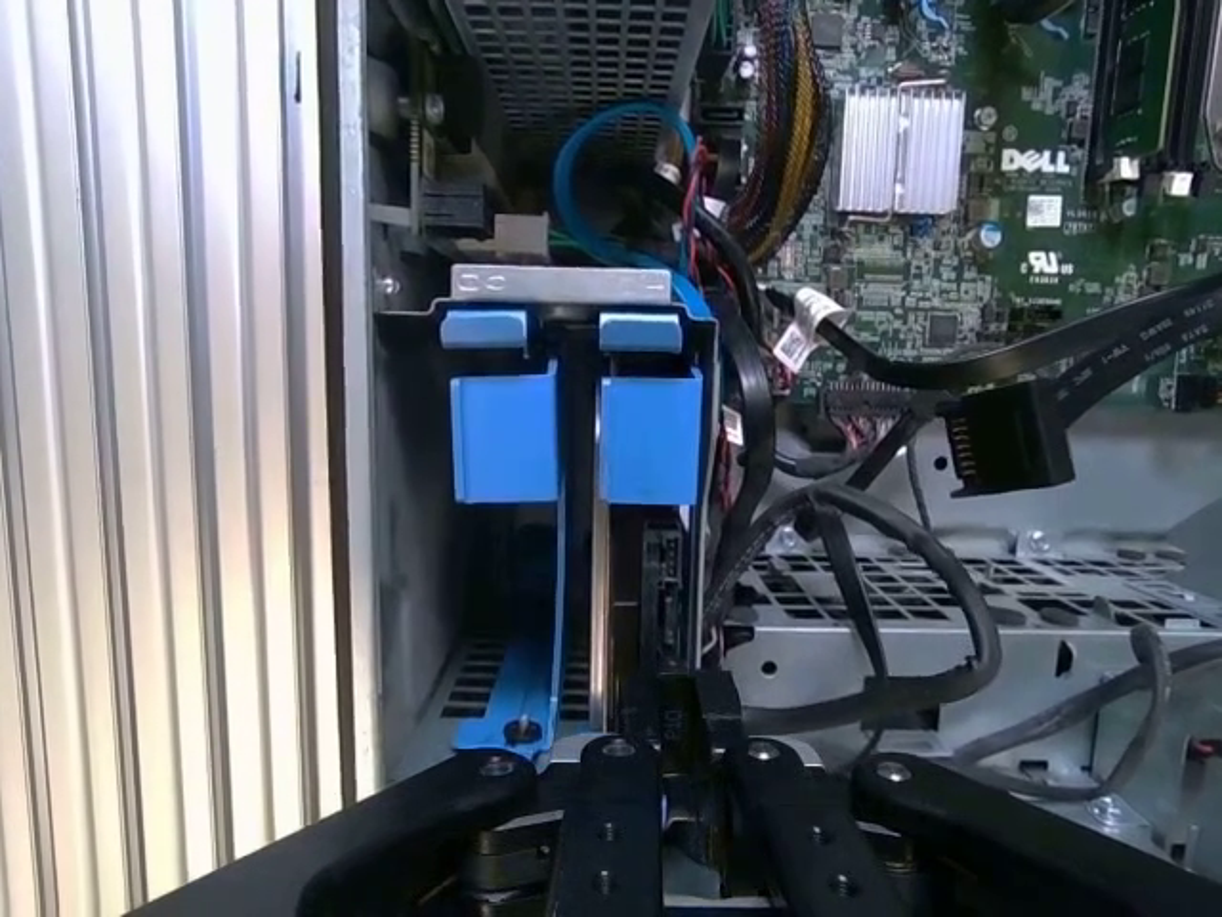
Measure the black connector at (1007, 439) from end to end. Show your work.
Physical size: about 1.3 cm
Edges: (1000, 388), (1015, 490)
Size in pixels = sqrt((1015 - 1000)^2 + (490 - 388)^2) = 103 px
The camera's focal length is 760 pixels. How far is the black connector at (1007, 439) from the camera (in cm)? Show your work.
Distance from the camera = focal length * physical size / size in pixels = 760 * 1.3 / 103 = 9.6 cm
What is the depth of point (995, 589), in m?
0.263
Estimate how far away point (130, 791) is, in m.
0.327
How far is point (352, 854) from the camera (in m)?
0.088
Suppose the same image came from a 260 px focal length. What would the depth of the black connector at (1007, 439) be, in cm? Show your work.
Distance from the camera = focal length * physical size / size in pixels = 260 * 1.3 / 103 = 3.3 cm
